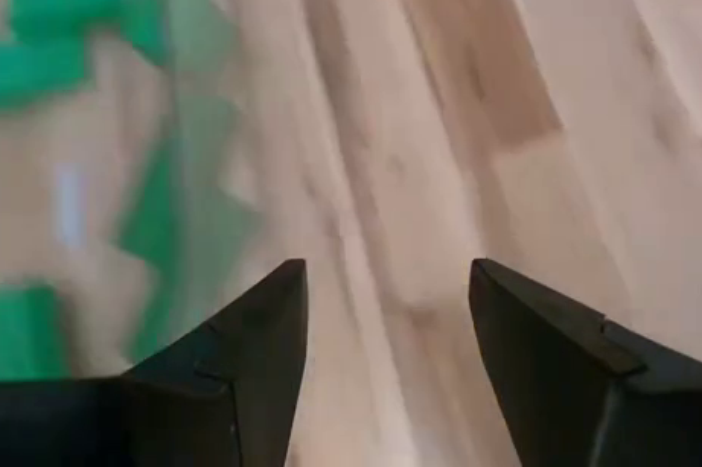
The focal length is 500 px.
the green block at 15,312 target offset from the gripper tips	left 0.16 meters, down 0.07 meters and forward 0.09 meters
